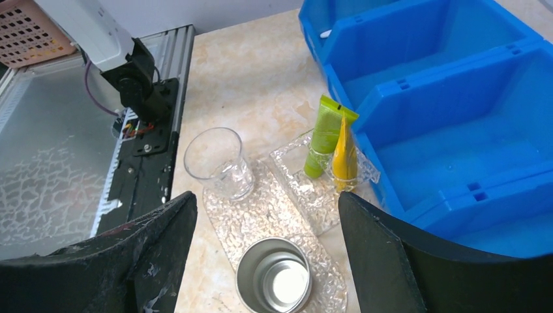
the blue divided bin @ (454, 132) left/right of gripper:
right
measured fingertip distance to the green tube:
18.4 centimetres
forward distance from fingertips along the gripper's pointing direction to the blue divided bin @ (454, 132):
21.4 centimetres
